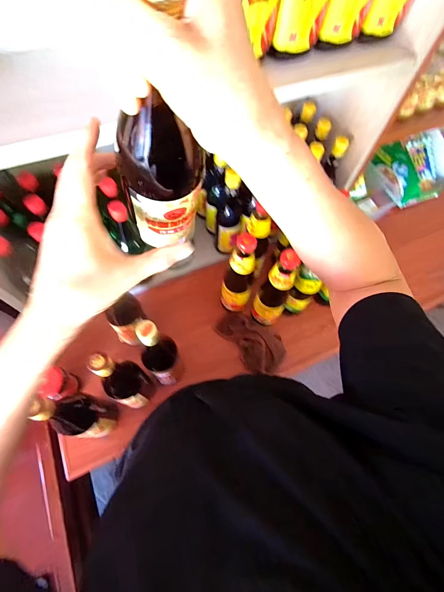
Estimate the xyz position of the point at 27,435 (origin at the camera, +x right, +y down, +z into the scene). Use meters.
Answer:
(-0.439, 0.315, 0.641)

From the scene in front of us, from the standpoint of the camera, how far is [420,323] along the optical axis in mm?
270

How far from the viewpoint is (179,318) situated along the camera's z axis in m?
0.780

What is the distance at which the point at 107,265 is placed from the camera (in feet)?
0.727

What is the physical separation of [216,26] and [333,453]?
0.922ft

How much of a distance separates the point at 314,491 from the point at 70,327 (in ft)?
0.724

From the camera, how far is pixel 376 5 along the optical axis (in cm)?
45.7

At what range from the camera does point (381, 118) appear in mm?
608

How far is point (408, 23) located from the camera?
1.611ft

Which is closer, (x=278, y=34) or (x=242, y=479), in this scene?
(x=242, y=479)

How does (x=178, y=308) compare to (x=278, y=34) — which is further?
(x=178, y=308)

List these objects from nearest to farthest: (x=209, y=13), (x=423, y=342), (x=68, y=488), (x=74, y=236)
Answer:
(x=209, y=13), (x=74, y=236), (x=423, y=342), (x=68, y=488)

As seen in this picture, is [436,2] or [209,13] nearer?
[209,13]

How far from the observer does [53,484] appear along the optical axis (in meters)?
0.630

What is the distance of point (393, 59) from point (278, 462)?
0.700 m

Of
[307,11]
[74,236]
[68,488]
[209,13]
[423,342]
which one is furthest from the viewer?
[68,488]

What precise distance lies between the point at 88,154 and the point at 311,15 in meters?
0.439

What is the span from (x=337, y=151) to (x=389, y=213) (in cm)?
41.1

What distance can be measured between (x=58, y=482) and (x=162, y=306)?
1.515 ft

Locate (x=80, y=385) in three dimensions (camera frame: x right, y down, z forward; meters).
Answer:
(-0.317, 0.200, 0.635)

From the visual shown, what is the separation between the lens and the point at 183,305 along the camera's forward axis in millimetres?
783

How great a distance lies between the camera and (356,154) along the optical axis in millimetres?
687

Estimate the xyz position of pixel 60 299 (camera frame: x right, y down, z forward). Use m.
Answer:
(-0.127, 0.003, 0.223)
